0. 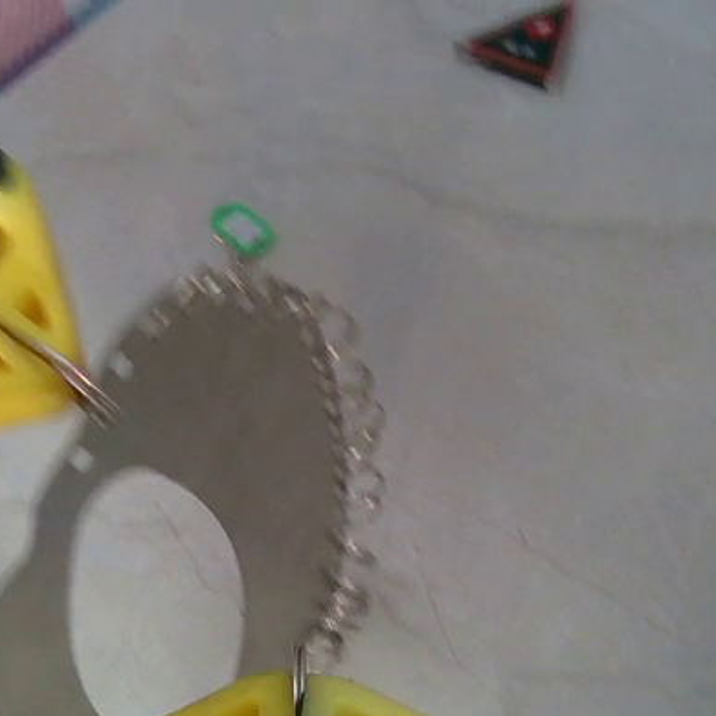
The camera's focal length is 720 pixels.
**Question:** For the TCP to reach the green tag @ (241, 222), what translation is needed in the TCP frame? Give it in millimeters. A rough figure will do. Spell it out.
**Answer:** Left twenty-eight millimetres / up six millimetres / forward three hundred forty-three millimetres

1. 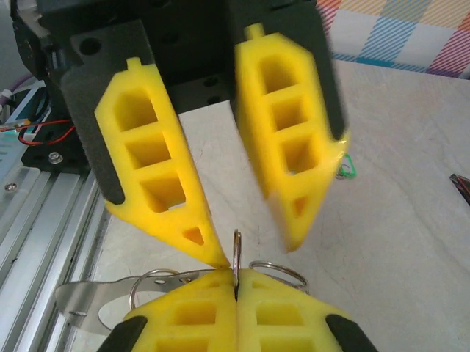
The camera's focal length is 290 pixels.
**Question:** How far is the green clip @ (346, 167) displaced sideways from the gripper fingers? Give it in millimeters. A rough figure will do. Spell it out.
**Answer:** Right one hundred forty-nine millimetres

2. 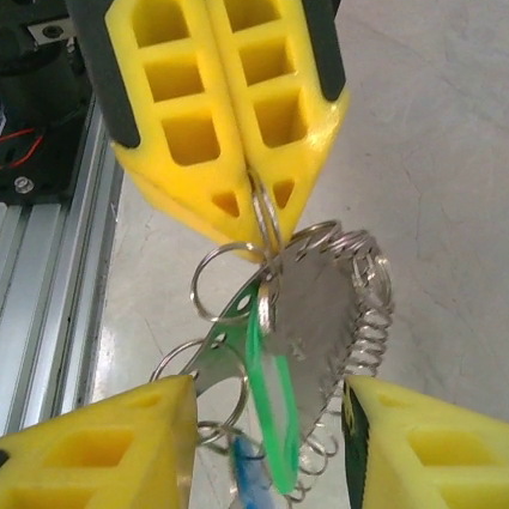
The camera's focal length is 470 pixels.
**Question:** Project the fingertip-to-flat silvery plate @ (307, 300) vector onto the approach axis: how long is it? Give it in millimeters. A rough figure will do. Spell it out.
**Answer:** Eighteen millimetres

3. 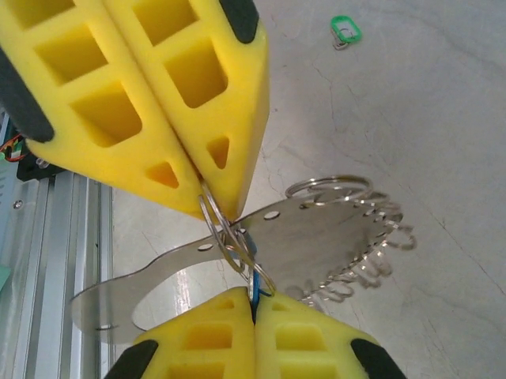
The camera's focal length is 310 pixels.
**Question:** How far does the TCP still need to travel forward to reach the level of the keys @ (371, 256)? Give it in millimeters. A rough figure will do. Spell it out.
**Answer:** One hundred seven millimetres

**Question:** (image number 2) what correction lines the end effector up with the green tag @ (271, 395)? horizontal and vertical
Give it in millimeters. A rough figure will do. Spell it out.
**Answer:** Right zero millimetres / up one millimetre

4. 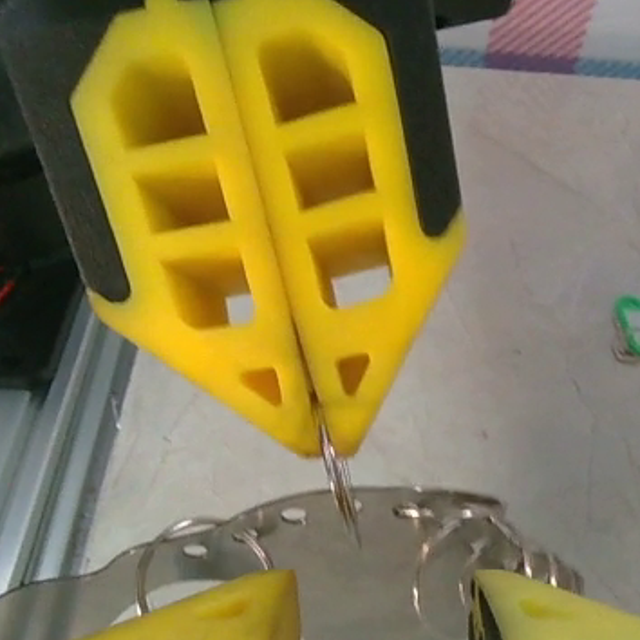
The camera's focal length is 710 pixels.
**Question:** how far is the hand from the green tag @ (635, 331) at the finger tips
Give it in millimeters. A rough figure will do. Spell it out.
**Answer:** Three hundred forty-two millimetres

